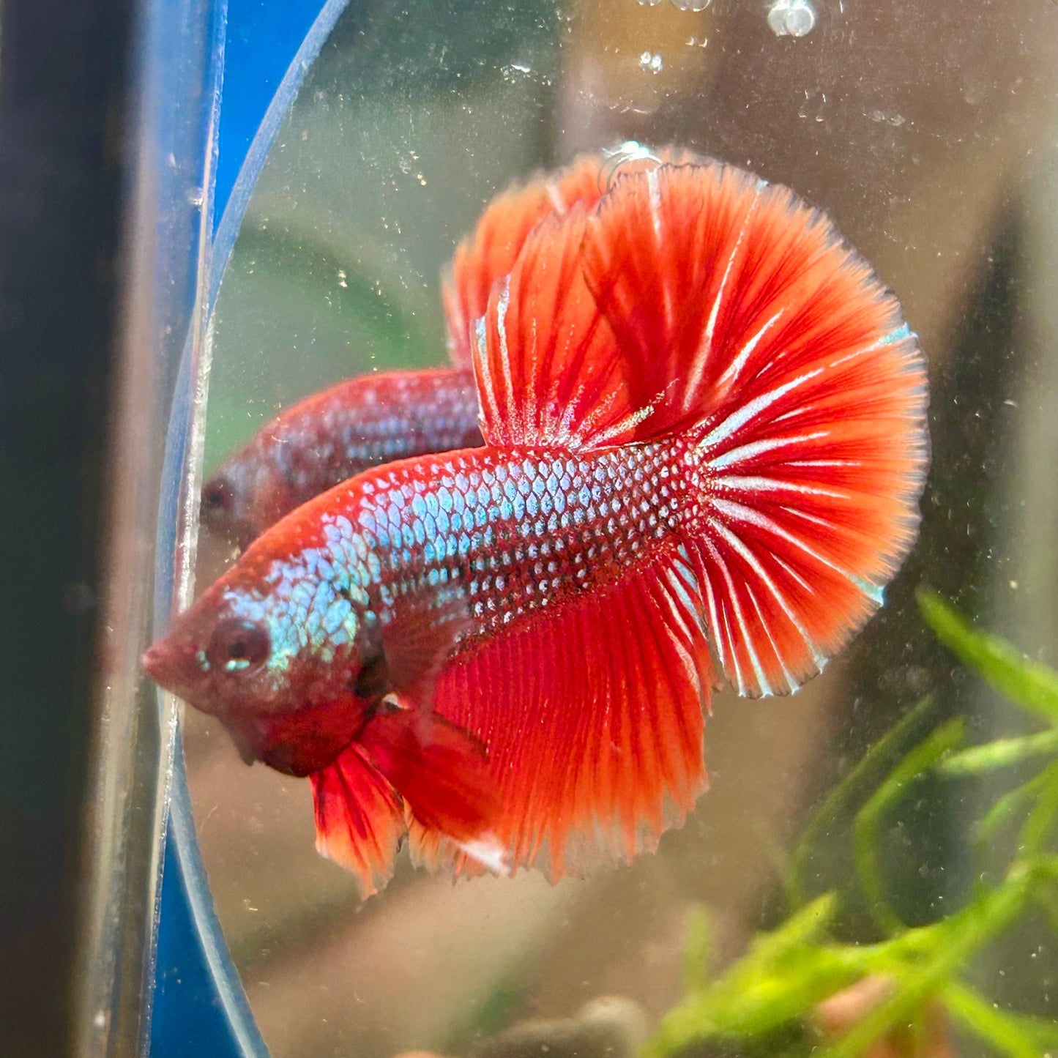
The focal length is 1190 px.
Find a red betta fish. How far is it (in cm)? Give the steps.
Position in the image: (584, 537)
Edges: (314, 796), (865, 268)
Size in pixels = sqrt((865 - 314)^2 + (796 - 268)^2) = 763 px
Physical size: about 5.3 cm
Distance from the camera = focal length * physical size / size in pixels = 1190 * 5.3 / 763 = 8.3 cm
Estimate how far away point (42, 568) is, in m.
0.088
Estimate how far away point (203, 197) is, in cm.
9.9
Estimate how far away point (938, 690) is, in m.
0.101
